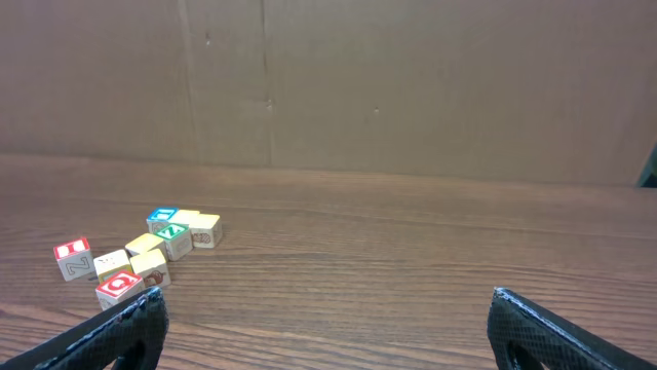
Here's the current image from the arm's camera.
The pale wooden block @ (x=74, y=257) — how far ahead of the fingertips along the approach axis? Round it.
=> 22 centimetres.
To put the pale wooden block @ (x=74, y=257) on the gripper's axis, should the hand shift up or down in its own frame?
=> Down.
